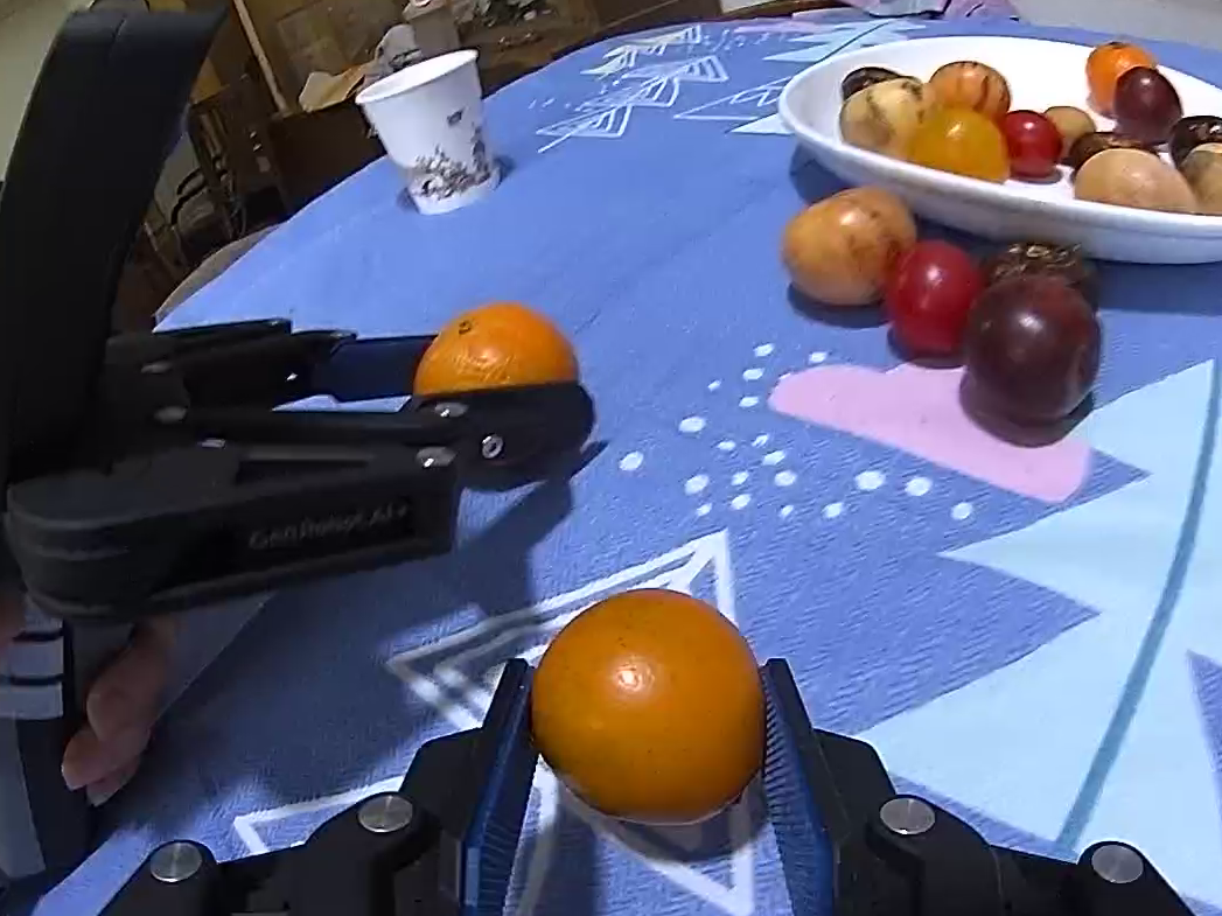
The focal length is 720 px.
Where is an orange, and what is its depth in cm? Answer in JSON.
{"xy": [648, 690], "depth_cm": 10.2}
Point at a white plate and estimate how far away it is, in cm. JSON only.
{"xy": [1044, 74], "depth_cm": 31.6}
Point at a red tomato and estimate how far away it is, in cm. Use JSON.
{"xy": [934, 289], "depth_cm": 18.5}
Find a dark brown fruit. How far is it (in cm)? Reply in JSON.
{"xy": [1193, 131], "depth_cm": 20.6}
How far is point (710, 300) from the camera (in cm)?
24.8
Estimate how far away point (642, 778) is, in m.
0.100
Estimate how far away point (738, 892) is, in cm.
11.7
